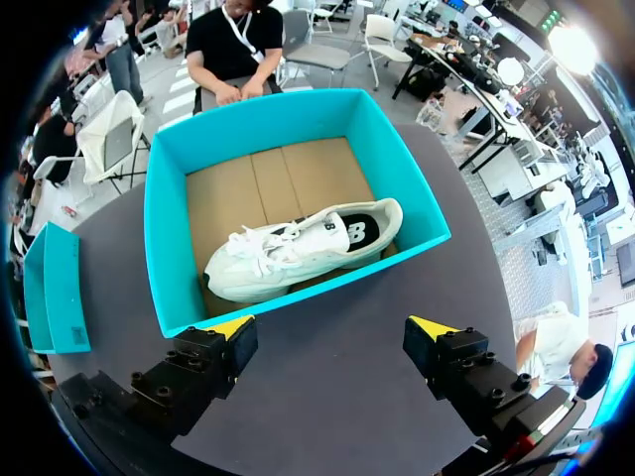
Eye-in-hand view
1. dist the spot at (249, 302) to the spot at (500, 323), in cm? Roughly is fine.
60
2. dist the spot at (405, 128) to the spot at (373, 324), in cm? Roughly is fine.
51
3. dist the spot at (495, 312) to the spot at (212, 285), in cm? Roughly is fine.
62
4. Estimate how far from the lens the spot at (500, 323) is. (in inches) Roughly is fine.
16
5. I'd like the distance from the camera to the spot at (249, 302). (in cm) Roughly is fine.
30
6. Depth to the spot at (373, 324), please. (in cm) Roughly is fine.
34
